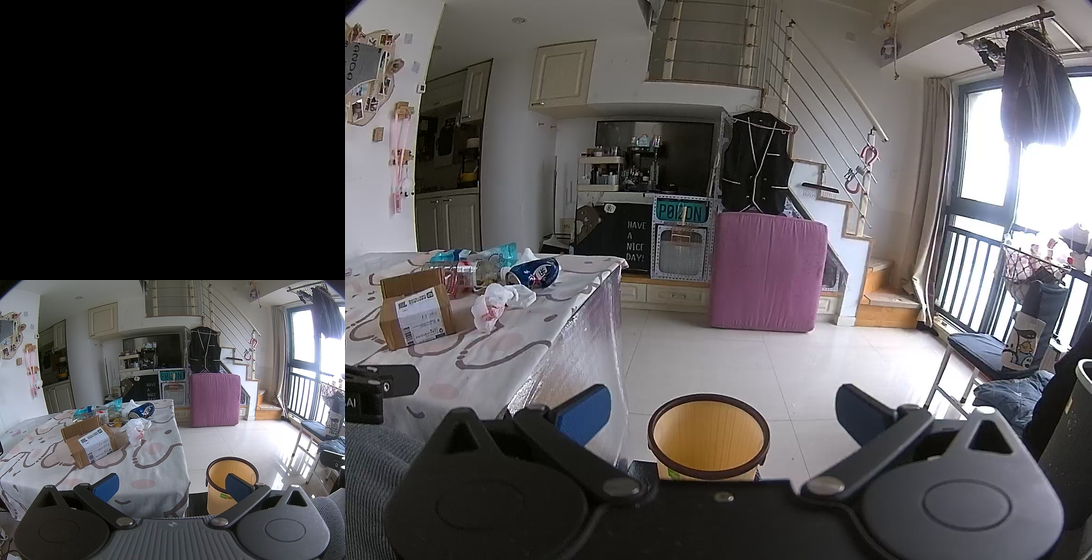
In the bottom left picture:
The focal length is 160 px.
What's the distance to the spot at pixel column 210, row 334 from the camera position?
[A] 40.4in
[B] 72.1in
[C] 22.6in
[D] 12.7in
B
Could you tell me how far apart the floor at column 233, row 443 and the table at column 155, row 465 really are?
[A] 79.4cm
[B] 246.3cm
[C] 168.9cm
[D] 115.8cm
C
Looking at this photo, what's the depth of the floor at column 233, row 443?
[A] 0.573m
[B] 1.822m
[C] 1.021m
B
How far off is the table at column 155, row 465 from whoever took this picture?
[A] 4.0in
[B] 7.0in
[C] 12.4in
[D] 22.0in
C
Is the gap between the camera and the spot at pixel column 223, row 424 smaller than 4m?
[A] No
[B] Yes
B
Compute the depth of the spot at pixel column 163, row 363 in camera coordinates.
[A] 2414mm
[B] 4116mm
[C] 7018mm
A
